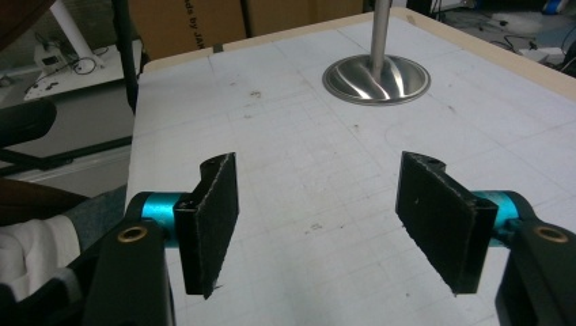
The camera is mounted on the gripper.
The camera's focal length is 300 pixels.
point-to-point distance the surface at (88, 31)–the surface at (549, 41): 10.4 feet
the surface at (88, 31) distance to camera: 7.0 feet
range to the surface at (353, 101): 1.3 feet
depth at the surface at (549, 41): 6.3 feet
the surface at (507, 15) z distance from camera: 7.6 feet
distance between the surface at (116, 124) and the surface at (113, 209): 4.6 feet
